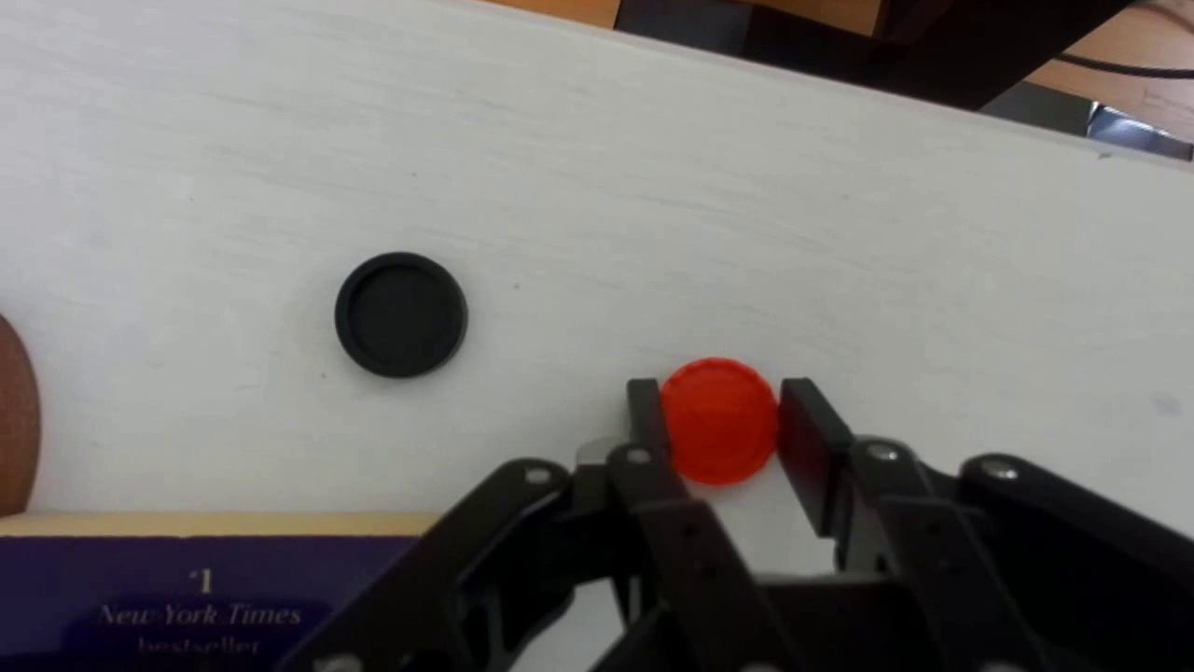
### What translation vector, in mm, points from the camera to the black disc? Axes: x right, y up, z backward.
(-50, 6, -171)

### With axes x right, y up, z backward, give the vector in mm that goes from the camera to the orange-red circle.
(29, -21, -167)

